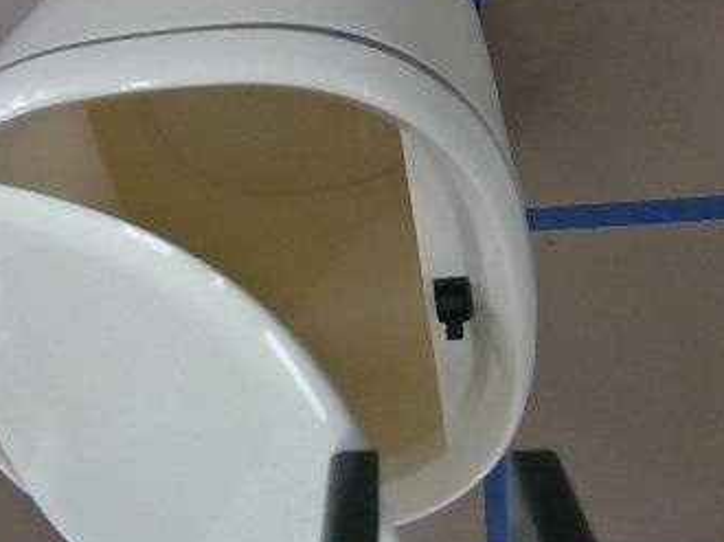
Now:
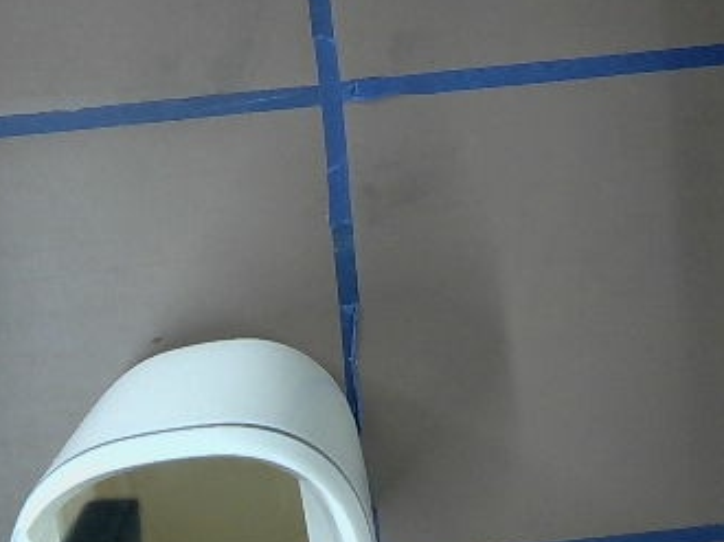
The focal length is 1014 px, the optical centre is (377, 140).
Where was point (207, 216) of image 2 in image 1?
out of view
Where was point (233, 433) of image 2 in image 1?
[273, 40]
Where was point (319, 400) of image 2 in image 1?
out of view
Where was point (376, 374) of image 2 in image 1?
out of view
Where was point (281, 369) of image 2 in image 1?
out of view
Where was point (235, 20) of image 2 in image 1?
out of view
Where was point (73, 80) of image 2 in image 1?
out of view
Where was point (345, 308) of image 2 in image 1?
out of view
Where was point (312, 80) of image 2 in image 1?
out of view
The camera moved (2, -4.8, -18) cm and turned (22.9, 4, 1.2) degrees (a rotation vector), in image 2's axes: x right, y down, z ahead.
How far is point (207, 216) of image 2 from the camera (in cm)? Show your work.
Match in image 1: out of view, so can't triangulate
Estimated depth ≈ 47.0 cm
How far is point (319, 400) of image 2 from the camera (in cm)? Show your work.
Match in image 1: out of view, so can't triangulate
Estimated depth ≈ 40.6 cm
